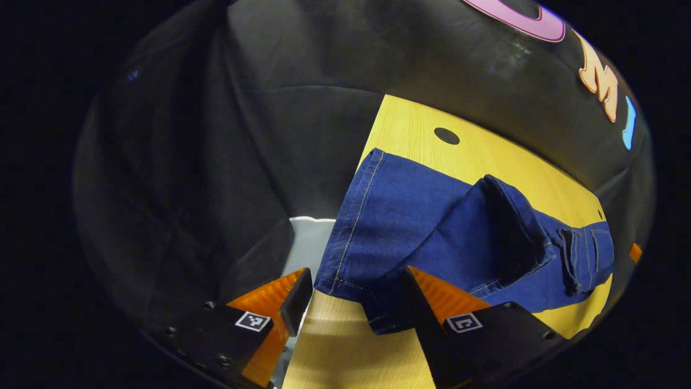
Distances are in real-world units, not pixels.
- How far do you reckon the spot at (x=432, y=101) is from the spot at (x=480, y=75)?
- 0.148 m
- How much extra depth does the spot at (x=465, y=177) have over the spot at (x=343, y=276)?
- 0.106 m
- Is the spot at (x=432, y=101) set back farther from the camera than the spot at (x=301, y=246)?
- no
